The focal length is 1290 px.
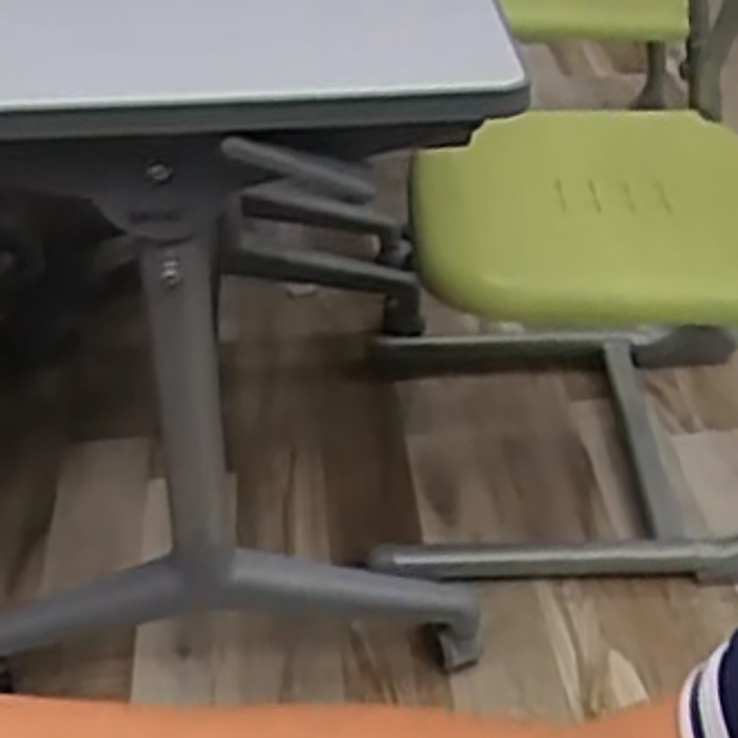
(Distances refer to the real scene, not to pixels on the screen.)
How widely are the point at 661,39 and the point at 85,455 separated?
837mm

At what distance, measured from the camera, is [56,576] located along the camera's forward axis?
1340 millimetres

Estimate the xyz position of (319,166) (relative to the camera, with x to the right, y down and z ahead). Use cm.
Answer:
(-3.1, -12.9, 81.7)

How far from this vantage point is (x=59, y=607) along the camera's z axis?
109.0cm

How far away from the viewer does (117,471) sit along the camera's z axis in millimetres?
1417

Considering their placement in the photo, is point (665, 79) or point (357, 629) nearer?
point (357, 629)

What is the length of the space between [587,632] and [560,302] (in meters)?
0.313

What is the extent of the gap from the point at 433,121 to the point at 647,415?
28.91 inches

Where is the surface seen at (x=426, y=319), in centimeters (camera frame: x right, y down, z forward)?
(6.7, -5.7, 149.0)

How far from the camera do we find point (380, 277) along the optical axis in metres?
1.488

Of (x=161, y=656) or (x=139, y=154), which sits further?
(x=161, y=656)

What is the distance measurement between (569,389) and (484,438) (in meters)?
0.122

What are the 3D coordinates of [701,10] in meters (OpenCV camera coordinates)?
(0.346, -0.374, 1.324)

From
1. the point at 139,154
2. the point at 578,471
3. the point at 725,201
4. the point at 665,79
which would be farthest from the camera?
the point at 665,79

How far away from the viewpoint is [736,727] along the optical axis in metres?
0.298

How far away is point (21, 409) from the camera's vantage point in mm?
1517

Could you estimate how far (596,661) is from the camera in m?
1.197

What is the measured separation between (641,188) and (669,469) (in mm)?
340

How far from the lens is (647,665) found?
1185 millimetres

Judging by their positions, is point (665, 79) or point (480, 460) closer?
point (480, 460)

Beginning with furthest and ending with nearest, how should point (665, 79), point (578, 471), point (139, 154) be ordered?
1. point (665, 79)
2. point (578, 471)
3. point (139, 154)

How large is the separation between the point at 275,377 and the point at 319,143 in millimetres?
719

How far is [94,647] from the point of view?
1.161m
